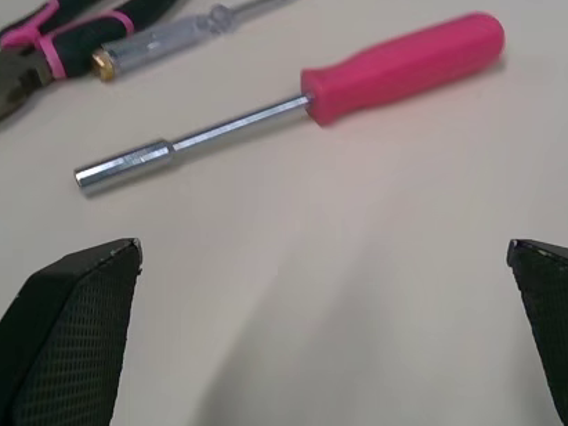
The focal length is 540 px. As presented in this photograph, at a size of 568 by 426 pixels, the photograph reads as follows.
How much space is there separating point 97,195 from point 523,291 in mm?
136

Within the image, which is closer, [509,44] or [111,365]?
[111,365]

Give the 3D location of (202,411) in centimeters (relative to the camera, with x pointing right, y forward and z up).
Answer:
(-1.9, 12.6, -4.7)

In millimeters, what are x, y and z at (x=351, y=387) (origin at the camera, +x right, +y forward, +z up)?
(16, 128, -42)

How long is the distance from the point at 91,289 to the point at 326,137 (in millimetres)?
130

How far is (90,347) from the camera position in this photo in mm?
76

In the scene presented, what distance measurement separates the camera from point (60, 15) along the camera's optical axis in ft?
0.85

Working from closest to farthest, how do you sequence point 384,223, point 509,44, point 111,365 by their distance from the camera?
point 111,365 < point 384,223 < point 509,44

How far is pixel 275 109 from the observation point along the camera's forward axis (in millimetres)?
198

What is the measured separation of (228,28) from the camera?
25.8cm

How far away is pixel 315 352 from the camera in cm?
13.5

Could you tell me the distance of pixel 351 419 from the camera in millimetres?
123

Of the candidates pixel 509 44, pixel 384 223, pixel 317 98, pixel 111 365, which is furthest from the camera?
pixel 509 44

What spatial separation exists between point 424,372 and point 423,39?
0.14 meters

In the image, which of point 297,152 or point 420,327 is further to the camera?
point 297,152

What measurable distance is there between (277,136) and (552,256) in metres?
0.12

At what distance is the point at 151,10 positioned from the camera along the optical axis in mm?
265

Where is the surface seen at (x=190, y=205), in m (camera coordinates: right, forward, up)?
(-0.031, 0.174, 0.002)

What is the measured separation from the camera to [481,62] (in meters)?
0.22

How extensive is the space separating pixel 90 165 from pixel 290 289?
84 mm

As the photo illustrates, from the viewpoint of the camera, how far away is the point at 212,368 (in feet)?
0.44

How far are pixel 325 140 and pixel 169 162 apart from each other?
0.184ft

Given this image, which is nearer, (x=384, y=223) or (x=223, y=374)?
(x=223, y=374)
